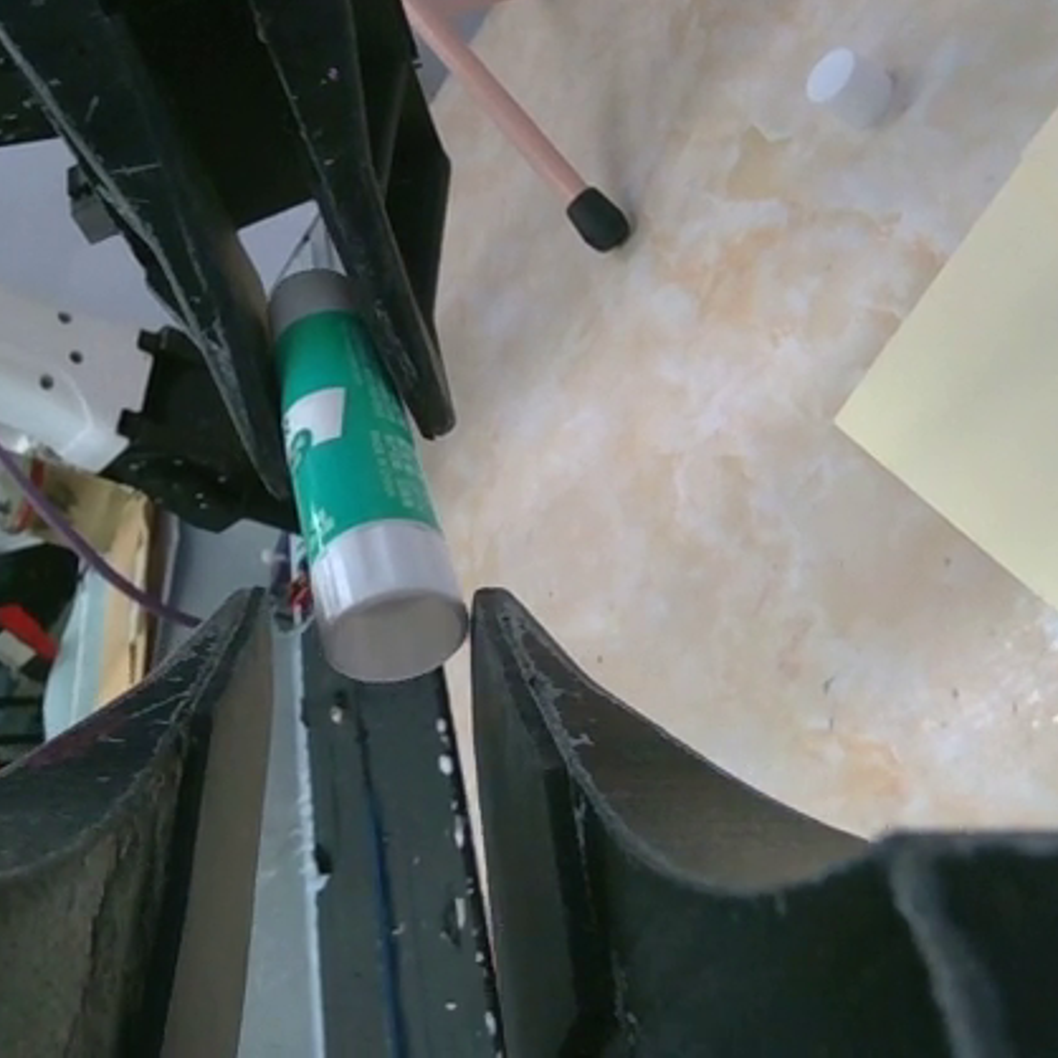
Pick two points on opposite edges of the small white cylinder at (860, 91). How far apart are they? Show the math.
Physical size ≈ 2.8 cm
Endpoints: (816, 66), (888, 108)
Size in the image = √((888 − 816)² + (108 − 66)²) = 83 px
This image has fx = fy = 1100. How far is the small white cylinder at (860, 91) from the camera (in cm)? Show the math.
Depth = focal length × physical size ÷ size in the image = 1100 × 2.8 ÷ 83 = 37.1 cm
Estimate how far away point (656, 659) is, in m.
0.384
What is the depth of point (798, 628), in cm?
33.3
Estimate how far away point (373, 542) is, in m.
0.145
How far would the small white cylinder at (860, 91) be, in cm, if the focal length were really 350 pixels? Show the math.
Depth = focal length × physical size ÷ size in the image = 350 × 2.8 ÷ 83 = 11.8 cm
